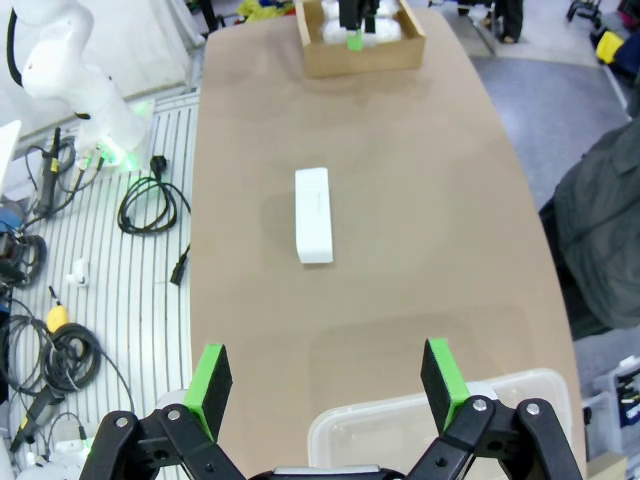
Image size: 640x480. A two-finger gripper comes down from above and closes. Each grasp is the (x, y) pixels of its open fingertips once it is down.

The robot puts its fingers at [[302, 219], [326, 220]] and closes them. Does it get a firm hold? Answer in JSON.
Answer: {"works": false, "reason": "too_narrow"}

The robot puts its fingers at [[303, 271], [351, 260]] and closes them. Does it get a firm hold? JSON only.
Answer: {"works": false, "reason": "misses"}

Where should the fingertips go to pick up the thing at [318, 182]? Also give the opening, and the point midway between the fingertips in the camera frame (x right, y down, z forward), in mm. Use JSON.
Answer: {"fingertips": [[292, 218], [336, 215]], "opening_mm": 66, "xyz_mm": [-9, -46, 536]}

